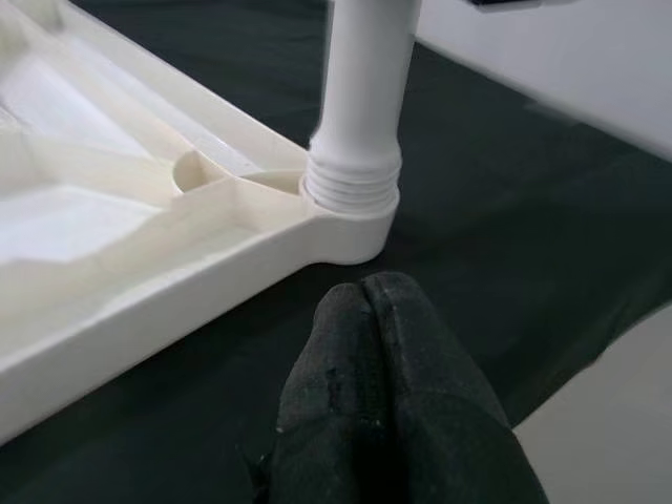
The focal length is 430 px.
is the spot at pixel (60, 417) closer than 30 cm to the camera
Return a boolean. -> true
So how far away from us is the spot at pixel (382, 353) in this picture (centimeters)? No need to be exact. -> 7 cm
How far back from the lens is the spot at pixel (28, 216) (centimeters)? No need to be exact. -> 24 cm
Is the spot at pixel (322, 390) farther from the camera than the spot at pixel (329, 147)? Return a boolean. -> false
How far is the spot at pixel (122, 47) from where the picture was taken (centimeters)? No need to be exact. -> 37 cm
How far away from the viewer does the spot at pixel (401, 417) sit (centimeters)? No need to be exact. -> 6 cm
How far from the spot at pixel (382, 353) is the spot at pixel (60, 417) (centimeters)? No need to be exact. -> 16 cm
